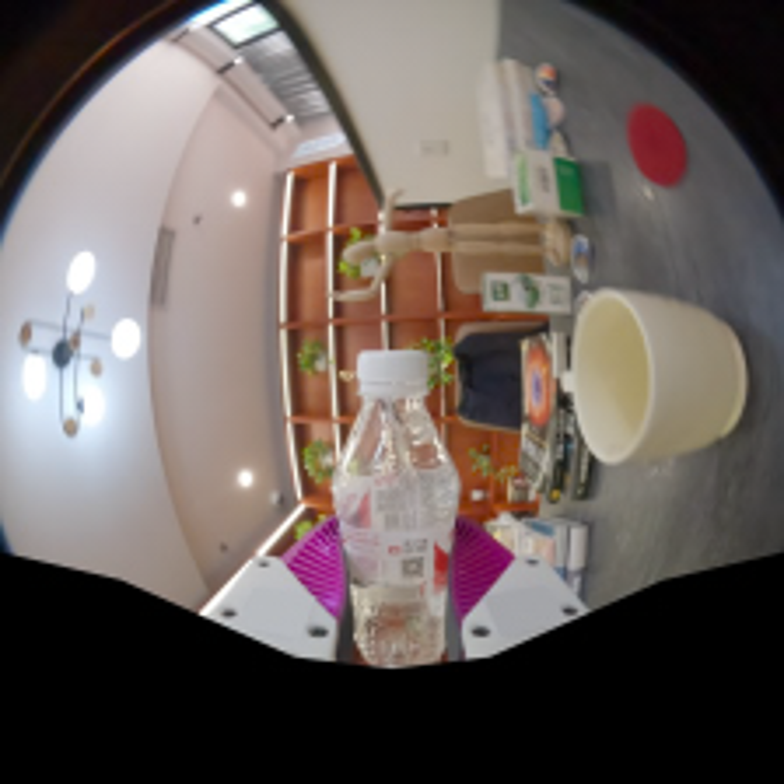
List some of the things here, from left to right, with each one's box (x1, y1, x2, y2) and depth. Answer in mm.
wooden shelf: [280, 158, 550, 522], 2287 mm
green potted plant: [294, 514, 329, 542], 2286 mm
green potted plant: [298, 340, 329, 374], 2433 mm
green potted plant: [301, 441, 336, 483], 2536 mm
wooden mannequin figure: [332, 192, 542, 301], 375 mm
green potted plant: [340, 228, 378, 280], 2175 mm
green potted plant: [410, 336, 455, 388], 2199 mm
green potted plant: [469, 444, 518, 483], 2456 mm
green and white box: [483, 273, 570, 315], 376 mm
green and white box: [511, 150, 584, 217], 267 mm

